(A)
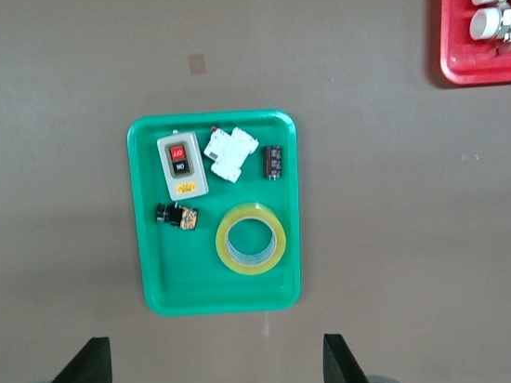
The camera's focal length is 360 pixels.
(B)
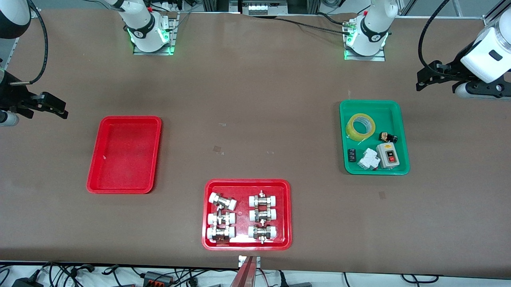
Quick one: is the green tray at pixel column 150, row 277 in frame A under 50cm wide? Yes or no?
yes

